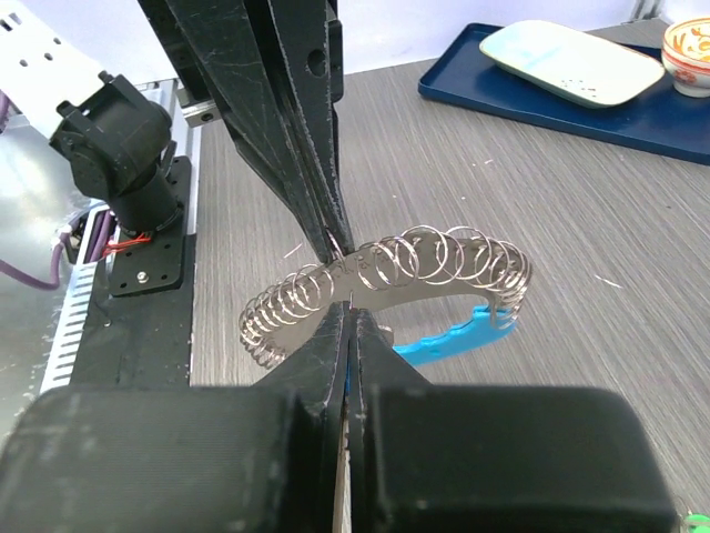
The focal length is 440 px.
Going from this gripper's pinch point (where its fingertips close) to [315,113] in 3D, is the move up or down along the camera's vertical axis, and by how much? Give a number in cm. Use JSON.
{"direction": "up", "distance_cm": 7.5}

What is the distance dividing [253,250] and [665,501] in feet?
1.409

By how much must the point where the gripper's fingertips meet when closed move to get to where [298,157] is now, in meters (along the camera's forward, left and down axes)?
(0.021, 0.020, -0.061)

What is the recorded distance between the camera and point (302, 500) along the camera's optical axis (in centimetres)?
5.2

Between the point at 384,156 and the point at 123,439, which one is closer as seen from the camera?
the point at 123,439

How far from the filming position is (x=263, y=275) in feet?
1.371

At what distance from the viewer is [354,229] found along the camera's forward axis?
44.5 centimetres

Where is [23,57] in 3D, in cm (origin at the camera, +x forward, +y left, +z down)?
(32.4, 25.1, -15.7)

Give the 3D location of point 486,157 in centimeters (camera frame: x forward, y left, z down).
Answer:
(49.4, -14.8, -12.4)

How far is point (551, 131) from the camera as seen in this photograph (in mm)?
513

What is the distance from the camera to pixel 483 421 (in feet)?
0.107

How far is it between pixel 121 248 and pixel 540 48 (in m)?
0.590

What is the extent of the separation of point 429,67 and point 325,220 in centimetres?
52.7

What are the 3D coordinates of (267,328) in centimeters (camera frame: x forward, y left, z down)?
(22.7, 4.6, 3.2)

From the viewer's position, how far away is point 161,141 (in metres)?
0.394

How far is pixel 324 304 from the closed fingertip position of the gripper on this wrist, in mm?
60

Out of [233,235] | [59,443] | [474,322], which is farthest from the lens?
[233,235]

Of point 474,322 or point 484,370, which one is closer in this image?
point 474,322

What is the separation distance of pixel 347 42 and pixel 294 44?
56.5 centimetres

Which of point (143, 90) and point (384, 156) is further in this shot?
point (143, 90)

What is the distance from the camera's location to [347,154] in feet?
1.700

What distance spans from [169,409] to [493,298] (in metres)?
0.181

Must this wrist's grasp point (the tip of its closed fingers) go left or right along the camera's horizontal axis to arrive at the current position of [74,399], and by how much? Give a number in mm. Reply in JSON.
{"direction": "left", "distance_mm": 19}

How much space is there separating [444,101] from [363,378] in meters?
0.544

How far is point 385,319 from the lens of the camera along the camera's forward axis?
14.88 inches

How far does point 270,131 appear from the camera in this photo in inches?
6.37

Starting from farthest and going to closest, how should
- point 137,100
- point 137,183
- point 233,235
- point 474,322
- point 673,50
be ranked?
point 673,50 → point 233,235 → point 137,183 → point 137,100 → point 474,322
